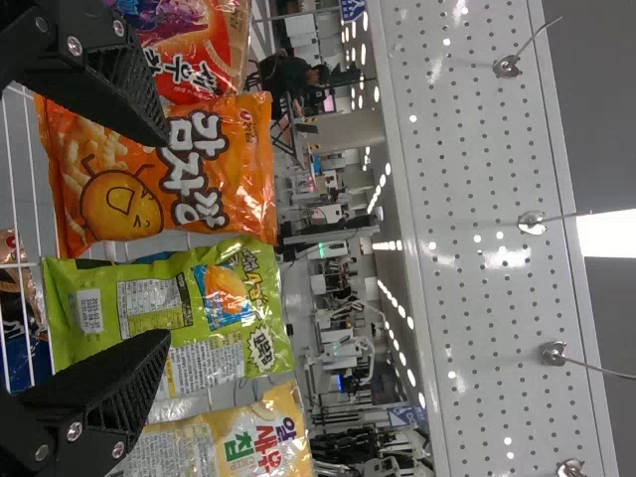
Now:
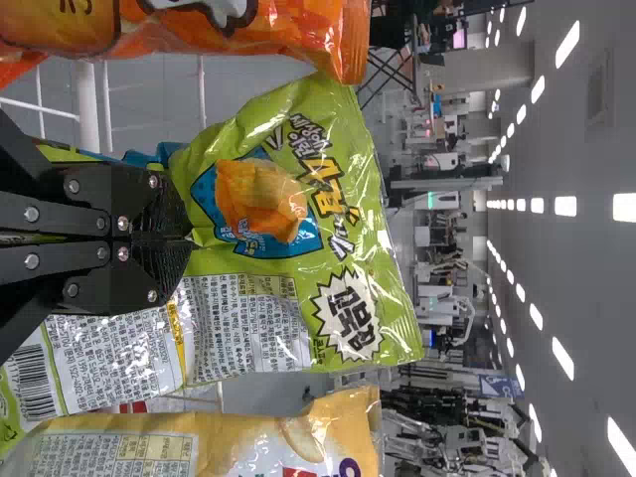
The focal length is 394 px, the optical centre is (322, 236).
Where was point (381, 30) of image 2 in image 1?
hidden
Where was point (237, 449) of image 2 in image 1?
[230, 423]
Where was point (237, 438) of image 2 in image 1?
[229, 419]
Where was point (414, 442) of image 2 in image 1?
out of view
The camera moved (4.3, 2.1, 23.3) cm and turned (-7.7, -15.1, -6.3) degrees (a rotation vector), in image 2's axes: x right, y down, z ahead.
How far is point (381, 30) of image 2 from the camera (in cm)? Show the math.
Match in image 1: hidden, so can't triangulate
Depth ≈ 389.8 cm
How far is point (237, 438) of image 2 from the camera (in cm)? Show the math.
Match in image 1: (229, 419)
Lens distortion: small
Without the rotation = (229, 419) rotated by (7.7, 15.1, 6.3) degrees = (321, 349)
Parallax in y = 349 − 438 = -89 px
Pixels from centre = 349 − 236 = 113 px
Depth = (focal length × move down − pixels from centre × move ahead) ÷ parallax = (394 × 2.1 − 113 × 23.3) ÷ (-89) = (827.4 − 2632.9) ÷ (-89) = -1805.5 ÷ (-89) = 20.3 cm
